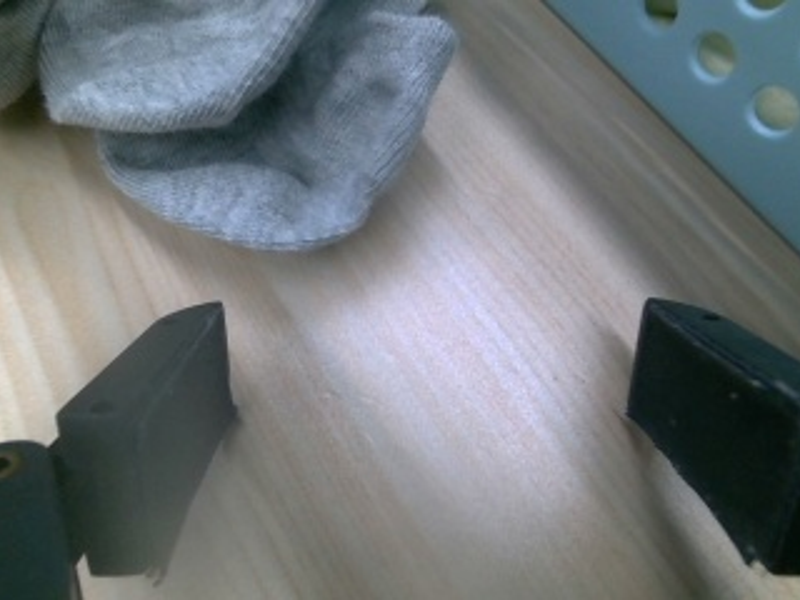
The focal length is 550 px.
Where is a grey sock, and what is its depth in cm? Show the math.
Position in the image: (271, 181)
Opposite edges: (165, 217), (451, 53)
Span in the image = sqrt((451 - 165)**2 + (217 - 53)**2) = 330 px
Actual span ~ 6.0 cm
Distance from the camera = focal length * actual span / span in the image = 550 * 6.0 / 330 = 10.0 cm
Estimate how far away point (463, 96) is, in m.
0.128
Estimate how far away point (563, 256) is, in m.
0.113
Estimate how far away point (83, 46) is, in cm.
11.6
